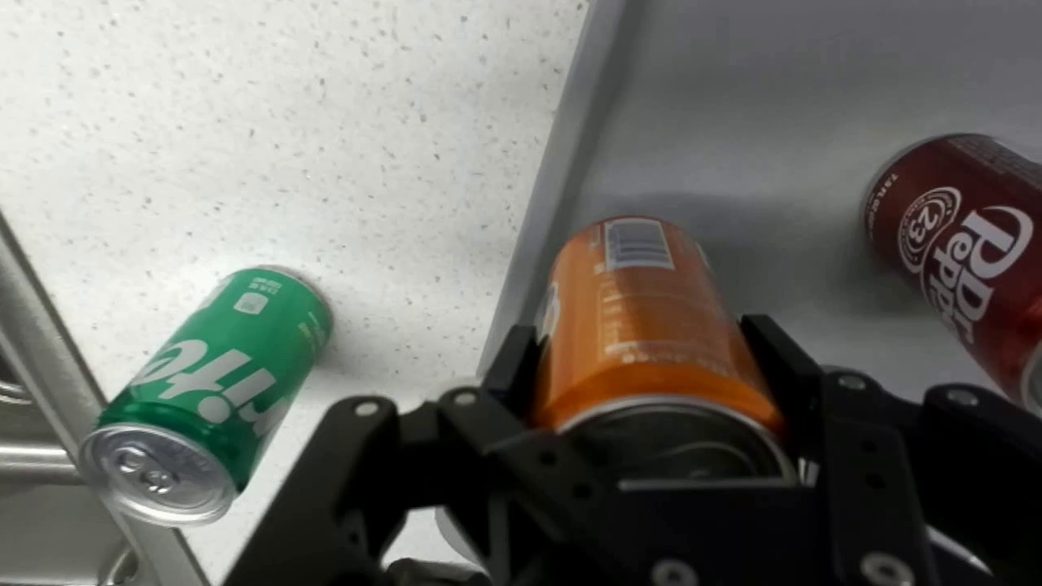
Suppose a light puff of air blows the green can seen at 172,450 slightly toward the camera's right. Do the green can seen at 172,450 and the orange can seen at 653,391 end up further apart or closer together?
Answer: Closer together
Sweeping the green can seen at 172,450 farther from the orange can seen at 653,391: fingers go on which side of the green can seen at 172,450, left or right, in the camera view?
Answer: Right
